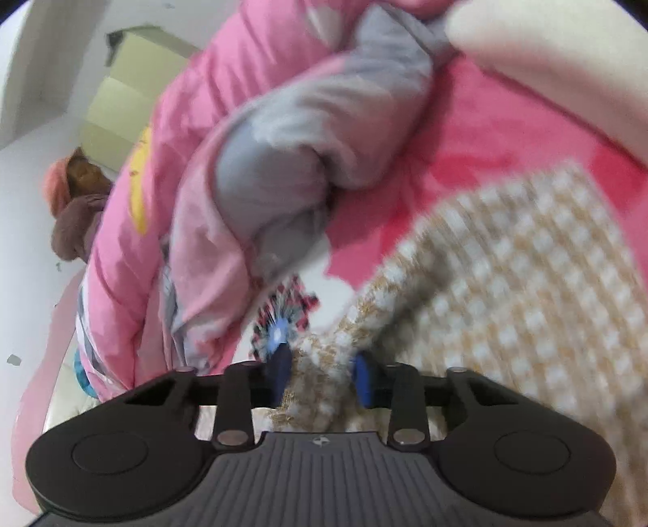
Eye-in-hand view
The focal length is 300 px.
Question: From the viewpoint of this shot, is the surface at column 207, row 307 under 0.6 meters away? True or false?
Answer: True.

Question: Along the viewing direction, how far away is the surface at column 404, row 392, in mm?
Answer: The surface at column 404, row 392 sits about 76 millimeters away.

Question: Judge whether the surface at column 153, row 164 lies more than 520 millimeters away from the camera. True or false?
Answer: False.

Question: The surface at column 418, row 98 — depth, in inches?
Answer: Its depth is about 8.6 inches.

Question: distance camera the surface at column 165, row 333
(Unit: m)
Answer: Roughly 0.433 meters from the viewpoint.

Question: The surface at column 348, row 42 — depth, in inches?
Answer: Roughly 10.3 inches from the viewpoint.

